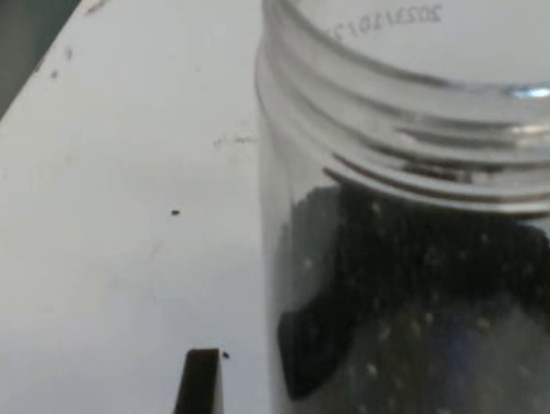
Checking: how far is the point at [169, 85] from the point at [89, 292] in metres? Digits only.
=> 0.119
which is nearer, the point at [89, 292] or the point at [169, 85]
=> point at [89, 292]
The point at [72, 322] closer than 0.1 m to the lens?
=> nope
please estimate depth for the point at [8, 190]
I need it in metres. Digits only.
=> 0.358
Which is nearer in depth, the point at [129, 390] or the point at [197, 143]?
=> point at [129, 390]
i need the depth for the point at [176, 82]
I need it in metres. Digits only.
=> 0.402
